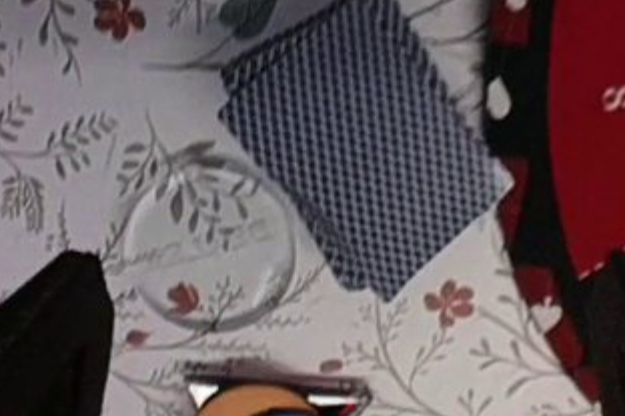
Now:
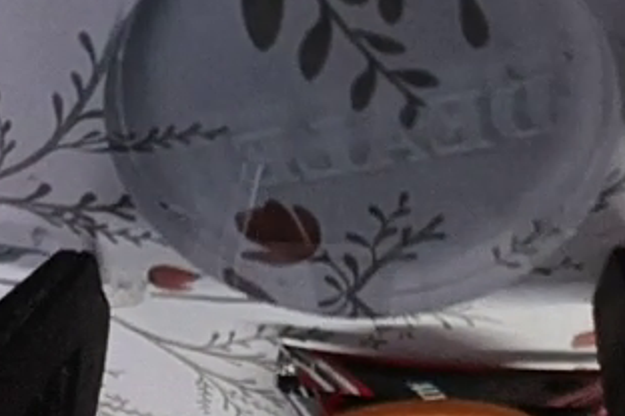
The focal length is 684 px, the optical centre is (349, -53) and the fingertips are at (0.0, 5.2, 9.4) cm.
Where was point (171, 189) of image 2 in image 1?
[142, 283]
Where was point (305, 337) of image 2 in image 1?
[196, 367]
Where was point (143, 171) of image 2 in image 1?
[133, 274]
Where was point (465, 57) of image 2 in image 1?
[240, 221]
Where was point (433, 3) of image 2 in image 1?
[229, 204]
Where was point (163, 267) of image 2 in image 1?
[134, 331]
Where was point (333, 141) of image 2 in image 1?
[201, 253]
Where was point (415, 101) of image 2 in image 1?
[227, 238]
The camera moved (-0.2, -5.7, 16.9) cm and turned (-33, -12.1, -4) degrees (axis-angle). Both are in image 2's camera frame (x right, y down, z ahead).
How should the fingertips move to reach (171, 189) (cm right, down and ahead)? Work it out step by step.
In image 1: (142, 283)
Lens distortion: too large to triangulate
Estimated depth ≈ 8.9 cm
Right of the camera ≈ -2.5 cm
Down from the camera ≈ 3.4 cm
Offset = (right, down, depth) - fingertips = (-2.5, 3.4, 8.9) - (0.0, 5.2, 9.4) = (-2.5, -1.8, -0.5) cm
Between the fingers? no
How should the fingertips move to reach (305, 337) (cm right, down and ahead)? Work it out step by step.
In image 1: (196, 367)
Lens distortion: too large to triangulate
Estimated depth ≈ 10.0 cm
Right of the camera ≈ -0.7 cm
Down from the camera ≈ 6.4 cm
Offset = (right, down, depth) - fingertips = (-0.7, 6.4, 10.0) - (0.0, 5.2, 9.4) = (-0.7, 1.2, 0.6) cm
Between the fingers? maybe
